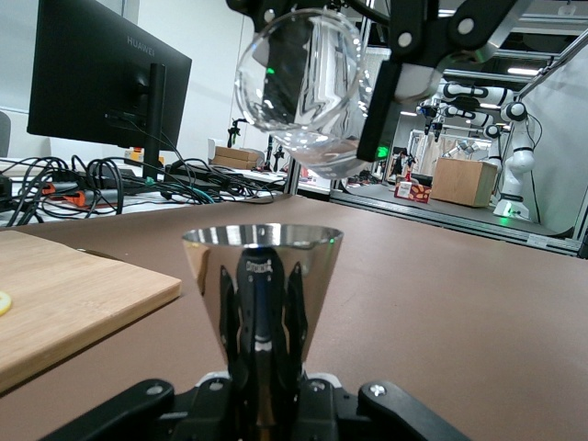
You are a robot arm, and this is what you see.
Can you see whether the point at (132, 247) or the point at (333, 321) is farther from the camera?
The point at (132, 247).
Can you see whether the point at (288, 389) or the point at (177, 265) is farther from the camera?
The point at (177, 265).
Can you see whether the point at (297, 208) or the point at (101, 339) is farther from the camera?
The point at (297, 208).
What's the camera's distance to the point at (438, 344)? No need to be exact.
36 cm.
